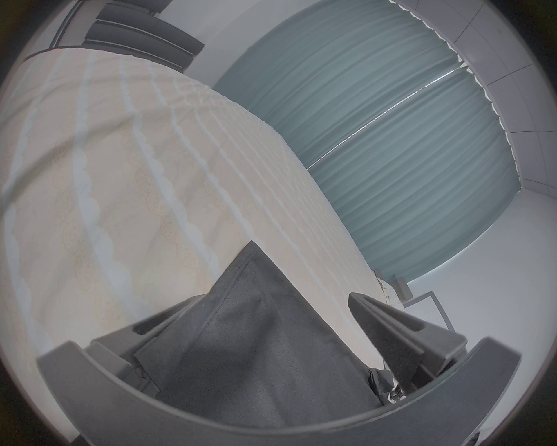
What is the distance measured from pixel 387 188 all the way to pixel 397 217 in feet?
0.981

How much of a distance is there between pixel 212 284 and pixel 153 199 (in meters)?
0.097

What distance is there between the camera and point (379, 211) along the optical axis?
1281mm

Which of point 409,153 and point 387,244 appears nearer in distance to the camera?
point 409,153

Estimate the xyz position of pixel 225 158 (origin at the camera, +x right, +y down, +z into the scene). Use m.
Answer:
(-0.095, -0.117, 0.253)

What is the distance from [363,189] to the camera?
4.207 ft

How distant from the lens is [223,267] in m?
0.142

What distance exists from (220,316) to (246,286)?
0.043 meters

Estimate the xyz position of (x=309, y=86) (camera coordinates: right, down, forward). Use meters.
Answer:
(0.312, -1.335, 1.142)

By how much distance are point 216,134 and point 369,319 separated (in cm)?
36.3

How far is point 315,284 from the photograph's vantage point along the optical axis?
0.264m

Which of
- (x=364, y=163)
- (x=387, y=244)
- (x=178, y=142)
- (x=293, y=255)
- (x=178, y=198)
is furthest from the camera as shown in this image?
(x=387, y=244)

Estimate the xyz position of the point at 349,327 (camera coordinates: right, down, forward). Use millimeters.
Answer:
(161, 237, 278)

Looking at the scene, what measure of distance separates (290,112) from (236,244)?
1.597 meters

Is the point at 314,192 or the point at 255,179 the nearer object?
the point at 255,179

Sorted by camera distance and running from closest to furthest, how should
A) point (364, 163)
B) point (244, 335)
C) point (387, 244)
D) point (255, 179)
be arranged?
point (244, 335) → point (255, 179) → point (364, 163) → point (387, 244)

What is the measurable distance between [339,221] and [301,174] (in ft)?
1.546

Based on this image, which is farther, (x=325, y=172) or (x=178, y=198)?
(x=325, y=172)

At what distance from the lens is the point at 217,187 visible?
19.7 cm

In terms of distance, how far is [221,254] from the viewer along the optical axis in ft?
0.488

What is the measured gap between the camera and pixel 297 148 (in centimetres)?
138.4

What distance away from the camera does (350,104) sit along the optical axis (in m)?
1.082

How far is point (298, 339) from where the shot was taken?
0.152m
